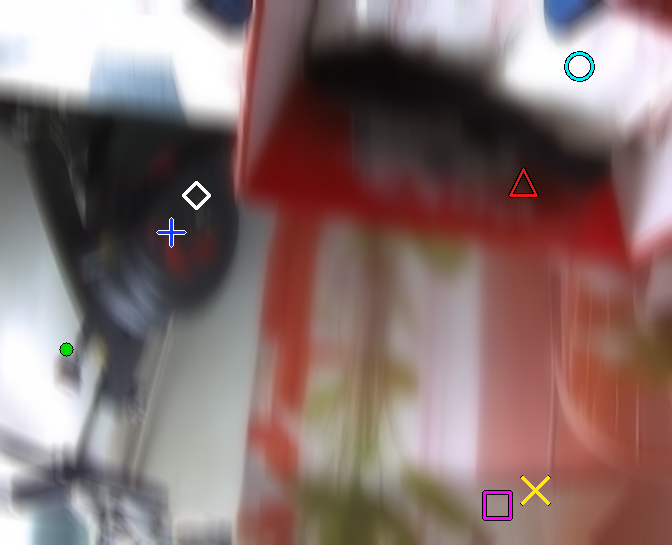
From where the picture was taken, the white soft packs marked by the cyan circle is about 290 millimetres away.
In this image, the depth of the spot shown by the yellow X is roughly 738 millimetres.
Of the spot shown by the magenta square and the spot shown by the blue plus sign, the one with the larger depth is the spot shown by the blue plus sign.
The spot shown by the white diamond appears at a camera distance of 1215 millimetres.
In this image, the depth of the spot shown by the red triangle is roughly 404 millimetres.
